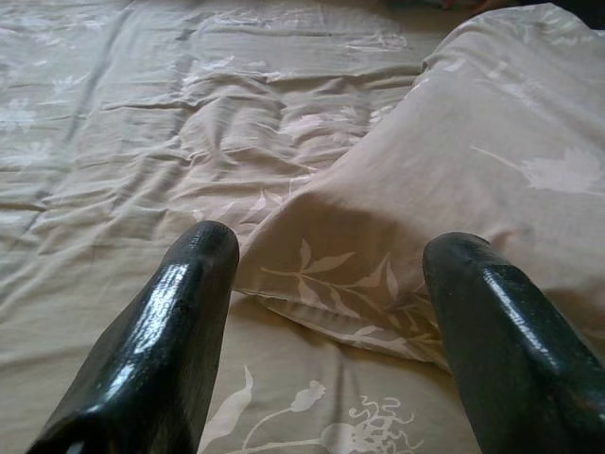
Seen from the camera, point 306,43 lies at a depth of twenty-nine inches.
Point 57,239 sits fifteen inches from the camera.
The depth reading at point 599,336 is nine inches.
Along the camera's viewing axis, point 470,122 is fifteen inches out.
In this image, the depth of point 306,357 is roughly twelve inches.
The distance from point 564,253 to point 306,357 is eight inches.
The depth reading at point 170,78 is twenty-four inches.
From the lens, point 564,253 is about ten inches away.
